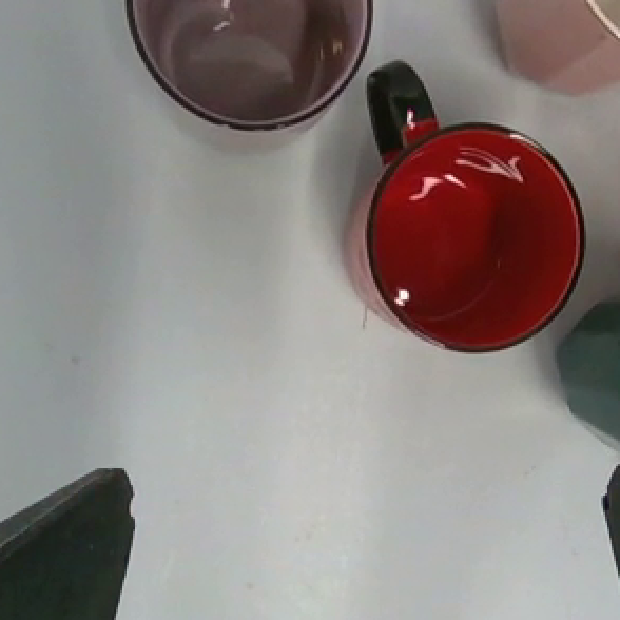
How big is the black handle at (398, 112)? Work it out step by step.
Physical span ≈ 3.2 cm
Endpoints: (379, 69), (412, 143)
Span in the image = sqrt((412 - 379)^2 + (143 - 69)^2) = 81 px
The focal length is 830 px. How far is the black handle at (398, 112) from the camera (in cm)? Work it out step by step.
Depth = focal length * physical span / span in the image = 830 * 3.2 / 81 = 32.8 cm
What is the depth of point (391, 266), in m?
0.393
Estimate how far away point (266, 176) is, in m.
0.385
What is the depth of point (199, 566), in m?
0.401
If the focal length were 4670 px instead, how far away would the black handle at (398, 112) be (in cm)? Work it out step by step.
Depth = focal length * physical span / span in the image = 4670 * 3.2 / 81 = 184.5 cm
